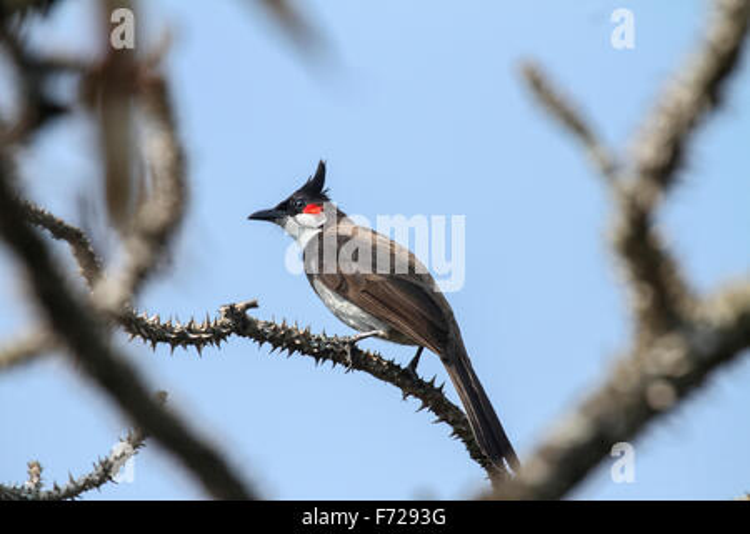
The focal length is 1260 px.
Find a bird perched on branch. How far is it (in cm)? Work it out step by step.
Position in the image: (385, 299)
Opposite edges: (292, 196), (515, 466)
Size in the image = sqrt((515 - 292)**2 + (466 - 196)**2) = 350 px
Actual size ~ 20.7 cm
Depth = focal length * actual size / size in the image = 1260 * 20.7 / 350 = 74.5 cm
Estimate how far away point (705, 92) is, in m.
0.337
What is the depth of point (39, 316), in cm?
32.1
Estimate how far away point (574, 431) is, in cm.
33.4
